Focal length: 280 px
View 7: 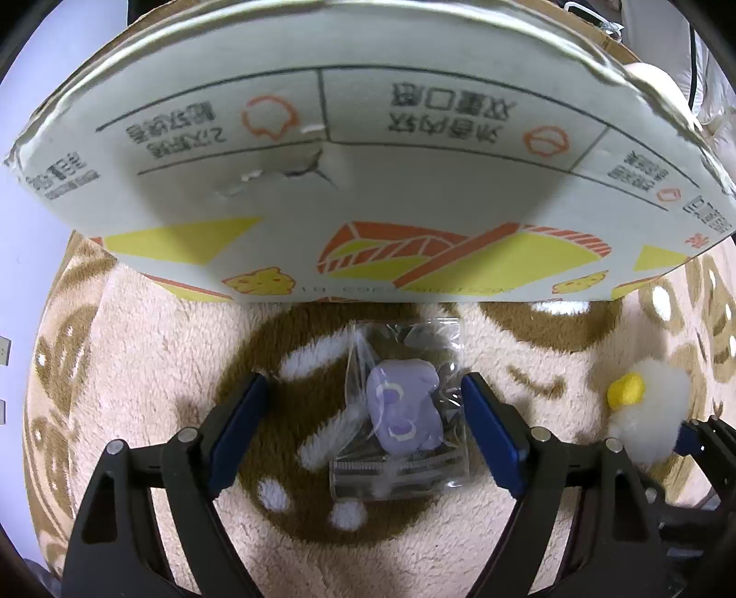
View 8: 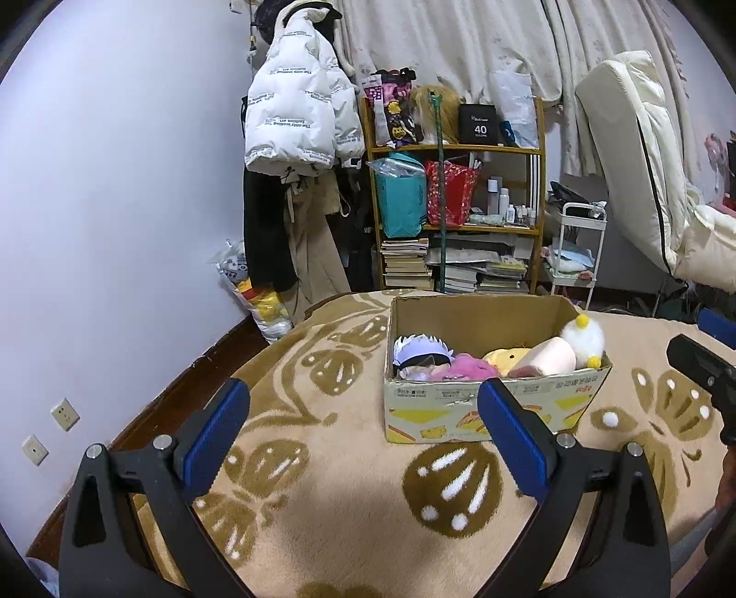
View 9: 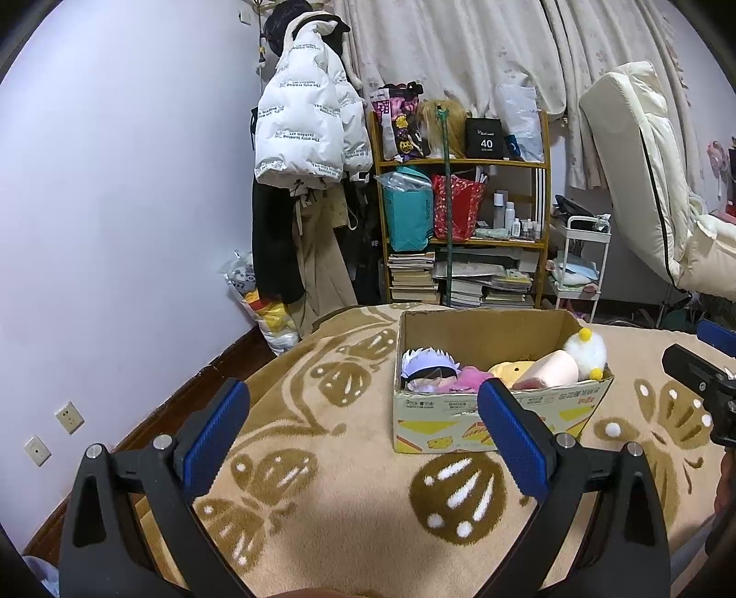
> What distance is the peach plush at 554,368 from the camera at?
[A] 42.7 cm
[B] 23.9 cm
[B]
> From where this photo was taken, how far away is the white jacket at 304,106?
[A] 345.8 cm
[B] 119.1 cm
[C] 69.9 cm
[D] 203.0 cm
[C]
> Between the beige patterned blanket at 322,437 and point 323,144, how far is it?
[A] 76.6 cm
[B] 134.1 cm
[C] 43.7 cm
[A]
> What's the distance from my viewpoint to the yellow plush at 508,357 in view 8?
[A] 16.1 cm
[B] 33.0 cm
[B]
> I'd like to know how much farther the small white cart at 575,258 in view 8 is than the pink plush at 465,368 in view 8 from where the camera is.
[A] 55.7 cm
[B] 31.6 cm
[A]
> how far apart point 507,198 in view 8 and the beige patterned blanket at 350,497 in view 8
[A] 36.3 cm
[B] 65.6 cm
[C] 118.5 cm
[C]
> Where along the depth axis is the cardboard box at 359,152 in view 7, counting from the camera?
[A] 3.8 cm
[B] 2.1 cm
[A]
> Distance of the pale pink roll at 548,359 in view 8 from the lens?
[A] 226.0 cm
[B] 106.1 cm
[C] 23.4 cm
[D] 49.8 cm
[C]
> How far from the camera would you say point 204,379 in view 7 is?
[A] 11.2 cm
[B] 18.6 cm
[A]
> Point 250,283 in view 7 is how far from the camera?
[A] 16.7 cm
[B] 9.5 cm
[B]
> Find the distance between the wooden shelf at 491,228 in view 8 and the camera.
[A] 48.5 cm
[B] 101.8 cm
[B]
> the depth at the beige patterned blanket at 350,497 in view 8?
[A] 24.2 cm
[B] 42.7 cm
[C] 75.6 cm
[A]
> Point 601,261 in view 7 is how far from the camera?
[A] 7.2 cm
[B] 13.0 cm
[A]
